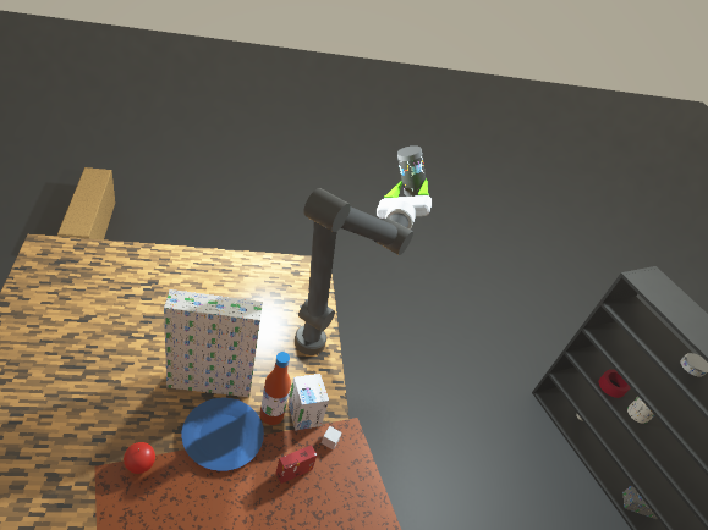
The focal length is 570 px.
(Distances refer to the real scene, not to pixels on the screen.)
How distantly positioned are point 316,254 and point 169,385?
1.635ft

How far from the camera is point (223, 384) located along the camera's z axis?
135.6cm

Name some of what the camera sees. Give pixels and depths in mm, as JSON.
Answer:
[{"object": "box", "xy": [296, 464], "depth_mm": 1221}, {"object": "bottle", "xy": [276, 391], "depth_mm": 1261}, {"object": "plate", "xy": [223, 434], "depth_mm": 1303}]

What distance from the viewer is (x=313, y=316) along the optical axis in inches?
57.04

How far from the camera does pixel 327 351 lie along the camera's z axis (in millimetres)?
1557

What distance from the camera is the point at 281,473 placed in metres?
1.229

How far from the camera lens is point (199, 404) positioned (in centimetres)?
133.4

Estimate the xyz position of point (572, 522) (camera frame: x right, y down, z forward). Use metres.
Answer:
(0.859, 1.018, 2.290)

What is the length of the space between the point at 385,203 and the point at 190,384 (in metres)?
0.682

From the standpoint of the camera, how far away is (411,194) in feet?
5.316

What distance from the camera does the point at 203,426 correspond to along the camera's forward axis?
4.283 feet

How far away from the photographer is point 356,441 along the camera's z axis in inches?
54.04

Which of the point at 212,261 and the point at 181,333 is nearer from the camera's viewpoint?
the point at 181,333

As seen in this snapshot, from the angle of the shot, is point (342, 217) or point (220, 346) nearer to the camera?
point (342, 217)

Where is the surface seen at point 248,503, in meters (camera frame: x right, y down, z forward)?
(-0.229, 0.519, 1.203)

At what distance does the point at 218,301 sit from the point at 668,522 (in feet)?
6.459

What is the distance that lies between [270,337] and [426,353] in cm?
137.1
